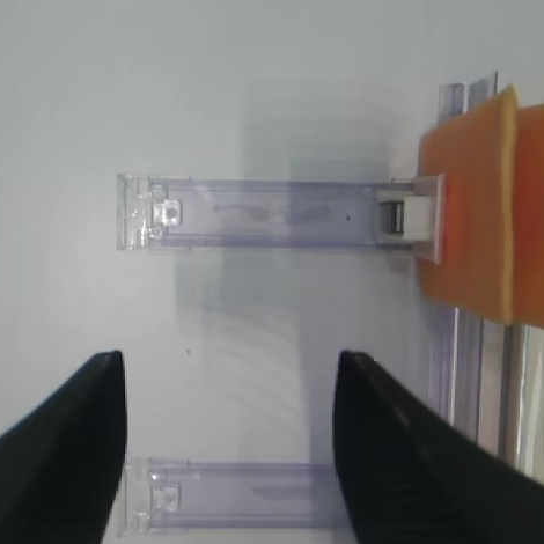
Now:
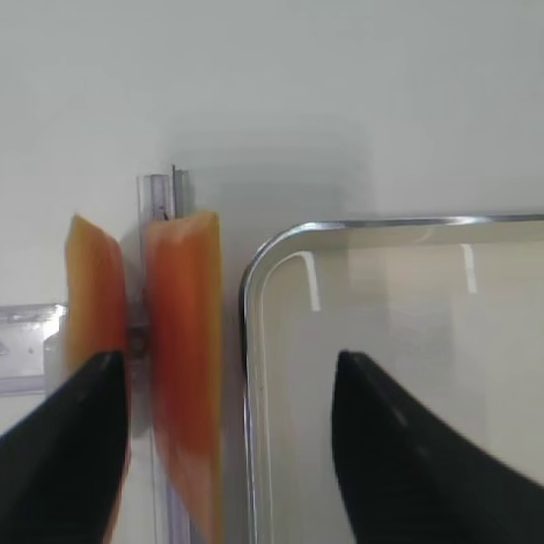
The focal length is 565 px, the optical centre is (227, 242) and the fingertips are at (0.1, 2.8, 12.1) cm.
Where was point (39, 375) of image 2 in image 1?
[354, 237]
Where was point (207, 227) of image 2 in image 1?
out of view
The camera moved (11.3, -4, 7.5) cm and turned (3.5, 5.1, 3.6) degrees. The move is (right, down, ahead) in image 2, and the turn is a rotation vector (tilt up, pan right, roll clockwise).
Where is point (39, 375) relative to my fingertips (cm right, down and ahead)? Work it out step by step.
Same point in image 1: (354, 237)
Lens distortion: small
Without the rotation = (354, 237) rotated by (-3.5, -5.1, -3.6) degrees = (303, 265)
Shift in x = 303 - 39 = 264 px
Pixels from centre = 303 - 227 = 76 px
Depth = (focal length * move right - pixels from centre * move ahead) / shift = (565 * 11.3 - 76 * 7.5) / 264 = (6384.5 - 570) / 264 = 5814.5 / 264 = 22.0 cm
Right of the camera = (x - centre x) * depth / focal length = (39 - 227) * 22.0 / 565 = -7.3 cm
Down from the camera = (y - centre y) * depth / focal length = (375 - 242) * 22.0 / 565 = 5.2 cm
From the fingertips = (right, down, depth) - fingertips = (-7.3, 5.2, 22.0) - (0.1, 2.8, 12.1) = (-7.4, 2.4, 9.9) cm
Between the fingers? no
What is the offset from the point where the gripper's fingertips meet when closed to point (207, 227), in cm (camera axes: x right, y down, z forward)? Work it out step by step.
Same point in image 1: out of view, so can't triangulate
Depth: about 14.1 cm
Right of the camera = (x - centre x) * depth / focal length = (207 - 227) * 14.1 / 565 = -0.5 cm
Down from the camera = (y - centre y) * depth / focal length = (227 - 242) * 14.1 / 565 = -0.4 cm
From the fingertips = (right, down, depth) - fingertips = (-0.5, -0.4, 14.1) - (0.1, 2.8, 12.1) = (-0.6, -3.2, 2.0) cm
Between the fingers? no
